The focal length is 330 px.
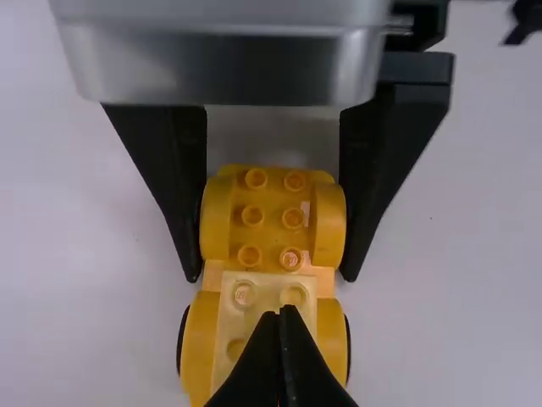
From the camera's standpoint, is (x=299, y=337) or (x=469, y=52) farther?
(x=469, y=52)

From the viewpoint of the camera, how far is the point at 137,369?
13.6 centimetres

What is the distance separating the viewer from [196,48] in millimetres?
45

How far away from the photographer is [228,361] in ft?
0.342

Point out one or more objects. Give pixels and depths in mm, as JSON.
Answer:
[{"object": "car", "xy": [273, 236], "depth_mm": 128}]

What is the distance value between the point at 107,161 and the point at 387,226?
144 mm

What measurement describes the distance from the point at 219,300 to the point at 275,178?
0.052 meters

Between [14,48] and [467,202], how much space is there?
0.265 meters

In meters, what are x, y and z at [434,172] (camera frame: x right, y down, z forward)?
(0.081, -0.018, 0.170)

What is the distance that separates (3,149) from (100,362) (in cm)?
12.0

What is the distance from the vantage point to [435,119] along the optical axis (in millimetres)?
99

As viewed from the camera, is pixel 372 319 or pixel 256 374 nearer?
pixel 256 374

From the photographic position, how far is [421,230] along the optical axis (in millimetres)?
160

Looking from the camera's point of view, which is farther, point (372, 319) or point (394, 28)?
point (372, 319)

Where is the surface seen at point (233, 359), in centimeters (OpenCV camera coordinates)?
(-1.4, 4.9, 10.5)

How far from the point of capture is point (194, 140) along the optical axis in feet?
0.387

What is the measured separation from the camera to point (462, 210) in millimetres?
164

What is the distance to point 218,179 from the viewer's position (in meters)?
0.133
